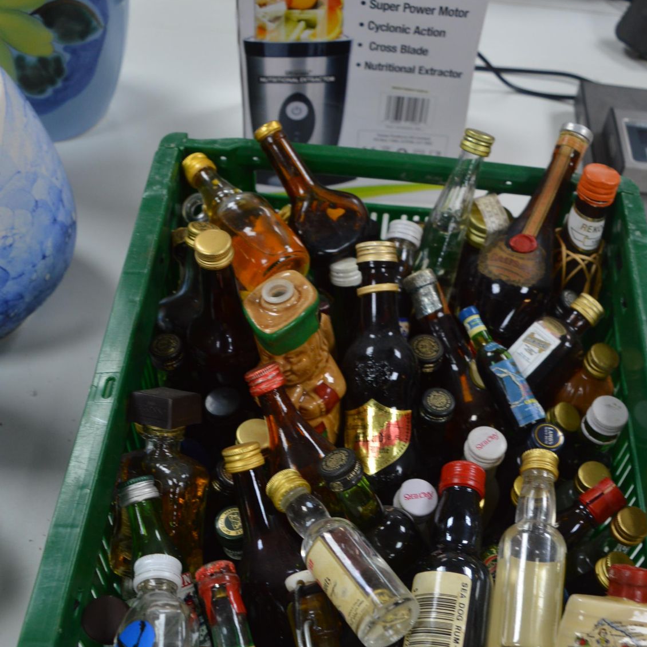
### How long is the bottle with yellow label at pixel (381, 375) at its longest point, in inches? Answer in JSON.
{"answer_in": 5.1}

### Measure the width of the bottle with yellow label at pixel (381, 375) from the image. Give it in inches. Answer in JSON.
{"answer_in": 1.4}

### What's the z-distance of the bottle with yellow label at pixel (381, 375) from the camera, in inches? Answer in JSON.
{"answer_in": 21.1}

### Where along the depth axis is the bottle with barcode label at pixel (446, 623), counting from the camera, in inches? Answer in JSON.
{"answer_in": 17.1}

